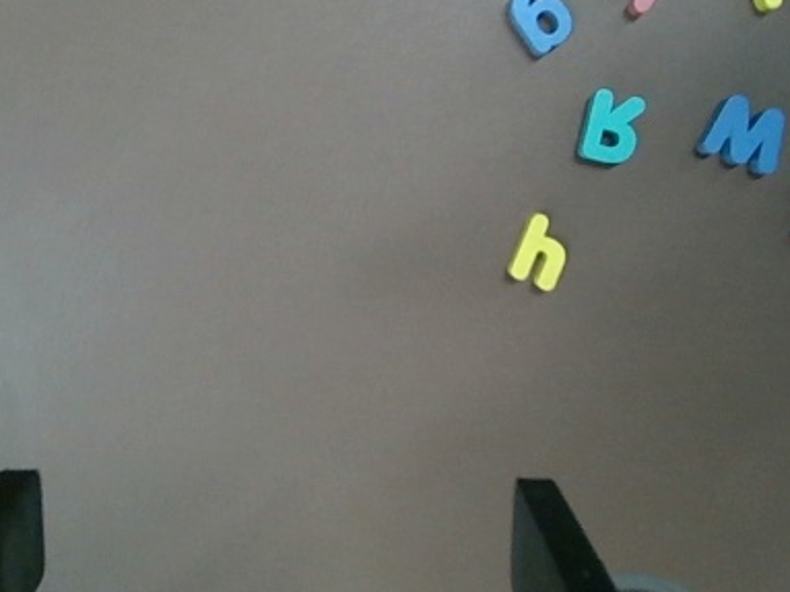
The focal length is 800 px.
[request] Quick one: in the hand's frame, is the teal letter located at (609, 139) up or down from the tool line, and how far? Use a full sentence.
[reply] The up/down move of the end effector in its own frame that lines it up with the teal letter located at (609, 139) is 7.9 centimetres up.
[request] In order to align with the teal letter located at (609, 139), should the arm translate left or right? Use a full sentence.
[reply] To center on the teal letter located at (609, 139), the arm must translate right.
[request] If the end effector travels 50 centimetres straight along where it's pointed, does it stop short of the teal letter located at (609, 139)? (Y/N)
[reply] N
